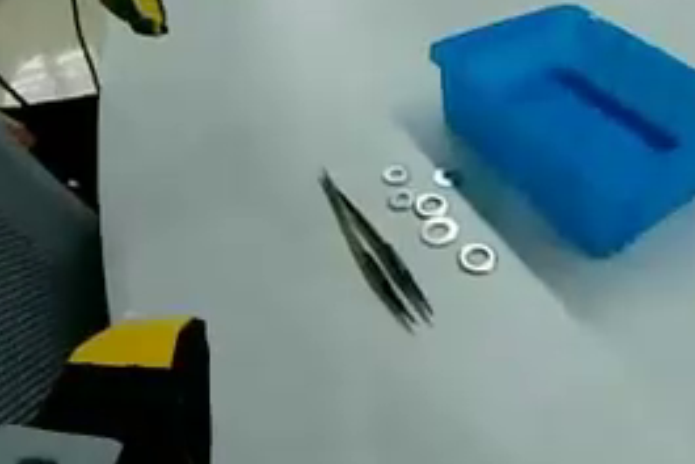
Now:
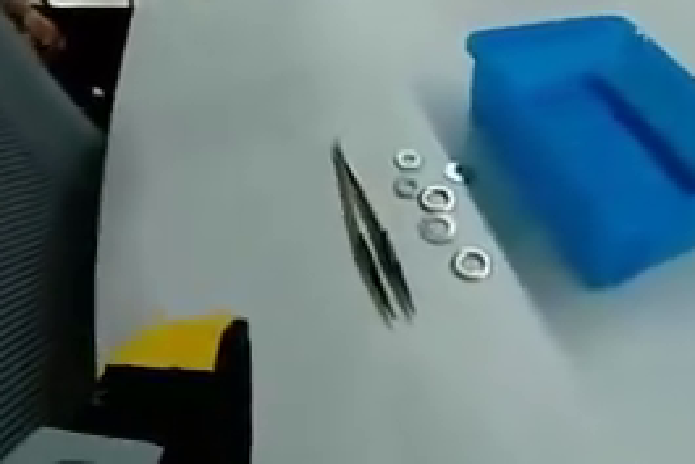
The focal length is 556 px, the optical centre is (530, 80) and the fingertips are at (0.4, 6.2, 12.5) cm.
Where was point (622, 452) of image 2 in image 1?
[657, 405]
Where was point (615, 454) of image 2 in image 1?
[650, 409]
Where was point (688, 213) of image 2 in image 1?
[672, 172]
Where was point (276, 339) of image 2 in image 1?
[300, 363]
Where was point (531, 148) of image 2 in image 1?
[510, 141]
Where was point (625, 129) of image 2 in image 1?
[597, 108]
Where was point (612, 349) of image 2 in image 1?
[624, 311]
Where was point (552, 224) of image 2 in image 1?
[544, 207]
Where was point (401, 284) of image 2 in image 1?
[415, 290]
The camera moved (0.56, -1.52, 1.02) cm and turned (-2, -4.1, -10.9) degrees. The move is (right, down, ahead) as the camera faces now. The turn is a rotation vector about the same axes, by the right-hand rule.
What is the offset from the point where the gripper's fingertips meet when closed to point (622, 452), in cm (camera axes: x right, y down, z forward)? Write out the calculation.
Match in image 1: (657, 405)
Lens distortion: too large to triangulate
Depth ≈ 19.0 cm
Right of the camera ≈ 3.8 cm
Down from the camera ≈ 15.4 cm
Offset = (right, down, depth) - fingertips = (3.8, 15.4, 19.0) - (0.4, 6.2, 12.5) = (3.4, 9.2, 6.5) cm
Between the fingers? no
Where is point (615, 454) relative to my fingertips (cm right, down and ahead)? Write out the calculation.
Match in image 1: (650, 409)
Lens distortion: too large to triangulate
Depth ≈ 18.8 cm
Right of the camera ≈ 3.5 cm
Down from the camera ≈ 15.3 cm
Offset = (right, down, depth) - fingertips = (3.5, 15.3, 18.8) - (0.4, 6.2, 12.5) = (3.1, 9.1, 6.3) cm
Between the fingers? no
